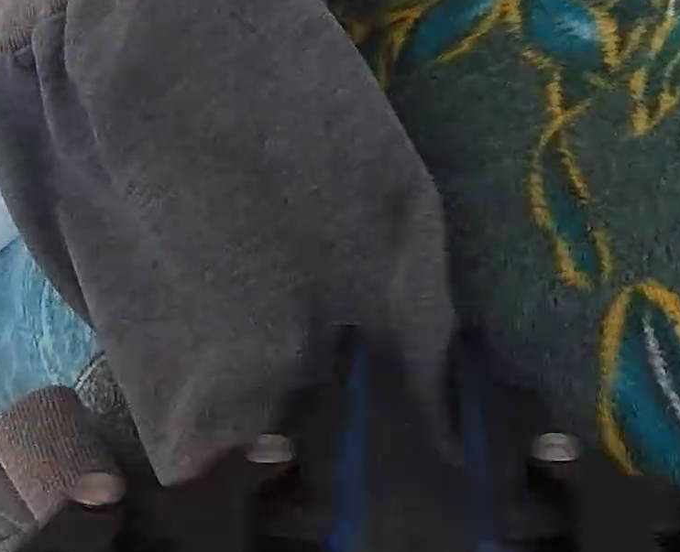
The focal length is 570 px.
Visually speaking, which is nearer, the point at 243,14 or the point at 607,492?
the point at 607,492

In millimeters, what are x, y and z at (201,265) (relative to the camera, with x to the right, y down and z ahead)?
(-31, -2, 124)

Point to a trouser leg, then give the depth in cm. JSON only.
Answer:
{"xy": [221, 136], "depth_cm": 12.0}

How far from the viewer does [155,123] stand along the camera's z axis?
12.1 cm

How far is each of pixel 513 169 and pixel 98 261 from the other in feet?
0.354

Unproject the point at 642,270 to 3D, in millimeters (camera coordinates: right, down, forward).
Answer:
(65, 0, 109)

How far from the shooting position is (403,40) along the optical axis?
0.460 ft

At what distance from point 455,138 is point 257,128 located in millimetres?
48

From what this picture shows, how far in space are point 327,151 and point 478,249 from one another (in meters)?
0.042

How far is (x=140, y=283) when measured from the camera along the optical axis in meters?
0.134

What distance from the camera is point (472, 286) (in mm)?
130

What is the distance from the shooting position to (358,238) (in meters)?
0.122

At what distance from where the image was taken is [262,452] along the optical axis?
0.083 metres

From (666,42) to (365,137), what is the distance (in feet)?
0.243

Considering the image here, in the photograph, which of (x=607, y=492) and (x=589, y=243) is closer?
(x=607, y=492)

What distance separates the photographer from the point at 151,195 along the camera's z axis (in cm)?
12.4

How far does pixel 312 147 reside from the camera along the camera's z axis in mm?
120
